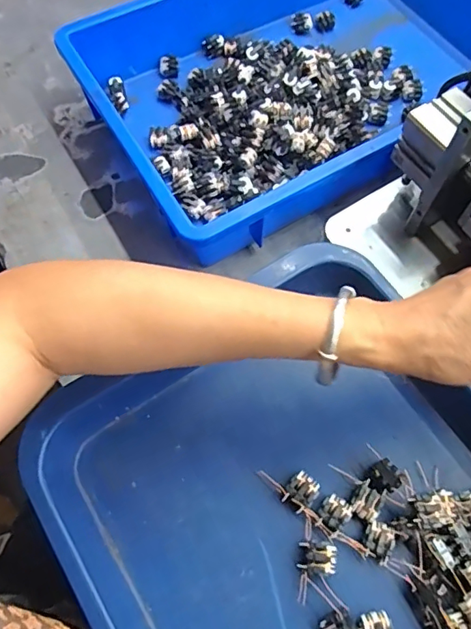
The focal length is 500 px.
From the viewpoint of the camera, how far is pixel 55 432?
345 millimetres

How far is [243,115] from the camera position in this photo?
0.492 metres

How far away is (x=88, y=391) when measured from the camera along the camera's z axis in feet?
1.163

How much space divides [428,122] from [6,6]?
0.566 m

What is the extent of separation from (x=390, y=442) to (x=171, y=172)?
0.322 m

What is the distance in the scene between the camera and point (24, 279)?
280 millimetres

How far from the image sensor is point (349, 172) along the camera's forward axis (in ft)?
1.443

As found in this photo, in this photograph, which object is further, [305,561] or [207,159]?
[207,159]

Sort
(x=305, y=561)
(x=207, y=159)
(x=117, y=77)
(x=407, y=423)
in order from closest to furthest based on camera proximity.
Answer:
(x=305, y=561) → (x=407, y=423) → (x=207, y=159) → (x=117, y=77)

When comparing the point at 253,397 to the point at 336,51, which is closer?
the point at 253,397

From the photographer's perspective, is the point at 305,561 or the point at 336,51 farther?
the point at 336,51

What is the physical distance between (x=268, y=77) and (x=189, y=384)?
13.05 inches

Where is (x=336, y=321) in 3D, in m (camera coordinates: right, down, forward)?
(0.056, 0.004, 0.279)

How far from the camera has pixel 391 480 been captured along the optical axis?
345mm

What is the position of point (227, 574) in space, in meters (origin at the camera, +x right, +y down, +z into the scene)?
(-0.005, 0.173, 0.341)

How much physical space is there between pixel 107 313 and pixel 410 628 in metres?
0.273

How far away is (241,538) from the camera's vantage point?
0.349 metres

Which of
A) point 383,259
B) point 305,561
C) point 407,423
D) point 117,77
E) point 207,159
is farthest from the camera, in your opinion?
point 117,77

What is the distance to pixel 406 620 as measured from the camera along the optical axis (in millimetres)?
323

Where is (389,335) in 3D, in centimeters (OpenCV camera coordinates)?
(8.6, 1.1, 27.8)

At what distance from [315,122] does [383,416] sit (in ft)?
0.941

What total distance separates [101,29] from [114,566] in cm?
48.7

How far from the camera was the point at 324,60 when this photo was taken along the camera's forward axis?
54.0cm
